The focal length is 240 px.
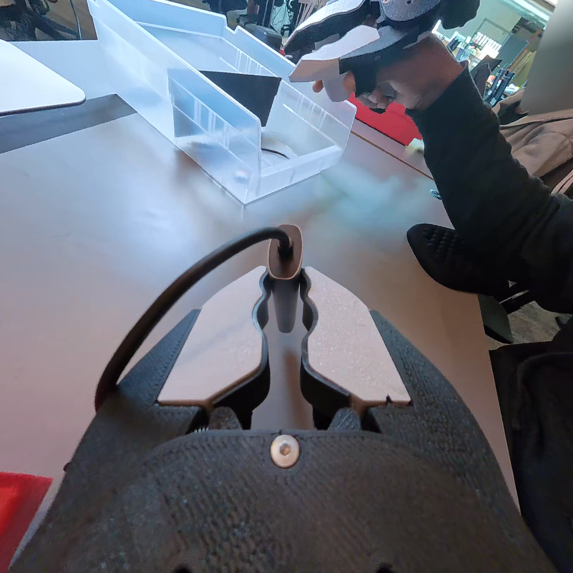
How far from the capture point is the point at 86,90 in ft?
1.074

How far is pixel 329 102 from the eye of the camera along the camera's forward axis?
36.0cm

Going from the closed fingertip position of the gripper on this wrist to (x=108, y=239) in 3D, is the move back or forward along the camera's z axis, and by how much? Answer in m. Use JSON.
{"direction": "forward", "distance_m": 0.071}

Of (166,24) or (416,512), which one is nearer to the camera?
(416,512)

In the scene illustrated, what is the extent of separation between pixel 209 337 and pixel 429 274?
0.359 meters

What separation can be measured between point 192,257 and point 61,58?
15.91 inches

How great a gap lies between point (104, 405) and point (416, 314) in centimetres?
31.3

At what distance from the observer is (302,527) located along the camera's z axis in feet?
0.132

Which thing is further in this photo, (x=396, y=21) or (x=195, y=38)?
(x=195, y=38)

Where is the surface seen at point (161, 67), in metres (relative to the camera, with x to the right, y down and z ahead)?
(-0.134, -0.235, 0.257)

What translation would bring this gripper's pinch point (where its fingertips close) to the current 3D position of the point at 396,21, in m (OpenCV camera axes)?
(0.101, -0.234, 0.076)

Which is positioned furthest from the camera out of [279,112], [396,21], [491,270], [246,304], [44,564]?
[279,112]

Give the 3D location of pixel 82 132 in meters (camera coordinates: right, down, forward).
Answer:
(-0.236, -0.178, 0.279)

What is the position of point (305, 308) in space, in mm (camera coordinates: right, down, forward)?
(8, 10, 105)

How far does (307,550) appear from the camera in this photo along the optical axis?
38mm

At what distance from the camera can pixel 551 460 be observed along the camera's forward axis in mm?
214

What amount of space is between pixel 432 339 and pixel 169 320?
0.280 m

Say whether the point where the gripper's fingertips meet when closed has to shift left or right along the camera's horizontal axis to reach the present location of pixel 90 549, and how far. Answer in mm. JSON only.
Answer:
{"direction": "left", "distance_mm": 31}

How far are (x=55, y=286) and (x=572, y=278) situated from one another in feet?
1.795

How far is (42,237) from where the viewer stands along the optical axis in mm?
196

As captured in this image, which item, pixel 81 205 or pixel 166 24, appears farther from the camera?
pixel 166 24

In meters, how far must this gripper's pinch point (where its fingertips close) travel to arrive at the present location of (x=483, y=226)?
0.348

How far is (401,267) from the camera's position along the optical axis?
1.118 feet

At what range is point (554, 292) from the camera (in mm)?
322

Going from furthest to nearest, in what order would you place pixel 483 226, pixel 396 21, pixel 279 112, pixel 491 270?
pixel 279 112, pixel 491 270, pixel 483 226, pixel 396 21

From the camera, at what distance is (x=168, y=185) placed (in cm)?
27.8

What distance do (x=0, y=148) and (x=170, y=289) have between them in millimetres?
320
